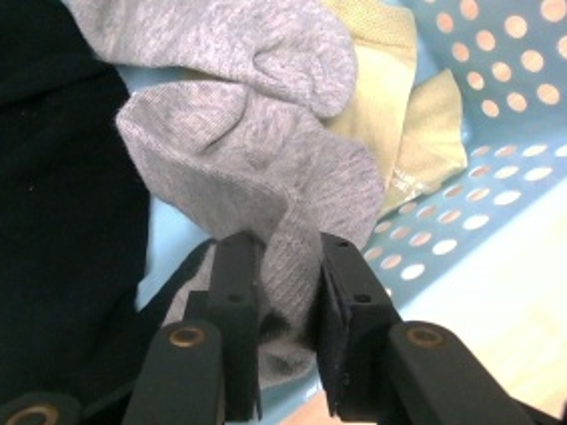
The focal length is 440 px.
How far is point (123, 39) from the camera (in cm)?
17.7
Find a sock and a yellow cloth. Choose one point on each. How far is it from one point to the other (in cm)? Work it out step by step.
Sock: at (273, 45), depth ≈ 17.5 cm
Yellow cloth: at (401, 121), depth ≈ 19.3 cm
Offset in the image plane ≈ 6.4 cm
Depth offset = 19.3 - 17.5 = 1.8 cm
Distance = √(offset in the image plane² + depth offset²) = √(6.4² + 1.8²) = 6.6 cm
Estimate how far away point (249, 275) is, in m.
0.087
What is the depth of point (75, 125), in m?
0.179
